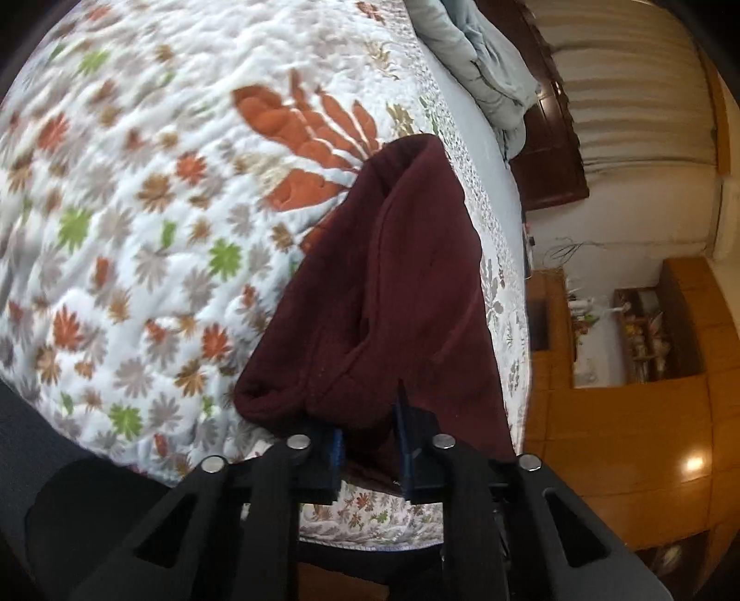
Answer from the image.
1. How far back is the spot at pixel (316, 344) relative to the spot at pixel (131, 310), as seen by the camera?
4.8 centimeters
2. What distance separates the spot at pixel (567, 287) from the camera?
214.7 centimeters
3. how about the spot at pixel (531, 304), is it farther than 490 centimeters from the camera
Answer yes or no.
no
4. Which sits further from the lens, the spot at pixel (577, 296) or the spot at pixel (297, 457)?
the spot at pixel (577, 296)
